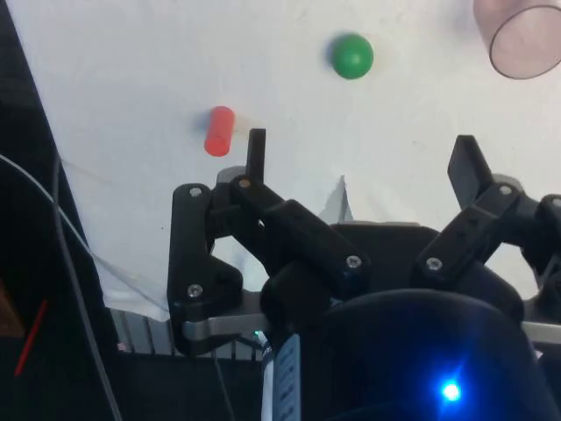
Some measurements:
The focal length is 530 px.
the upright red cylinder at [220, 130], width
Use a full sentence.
The real width of the upright red cylinder at [220, 130] is roughly 31 millimetres.
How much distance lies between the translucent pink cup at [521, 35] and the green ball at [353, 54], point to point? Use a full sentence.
The actual distance between the translucent pink cup at [521, 35] and the green ball at [353, 54] is close to 155 millimetres.
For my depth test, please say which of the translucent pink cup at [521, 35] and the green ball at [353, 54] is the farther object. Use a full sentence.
Between the green ball at [353, 54] and the translucent pink cup at [521, 35], the one that lies farther from the camera is the green ball.
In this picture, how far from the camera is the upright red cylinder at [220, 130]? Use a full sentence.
The depth of the upright red cylinder at [220, 130] is 599 millimetres.
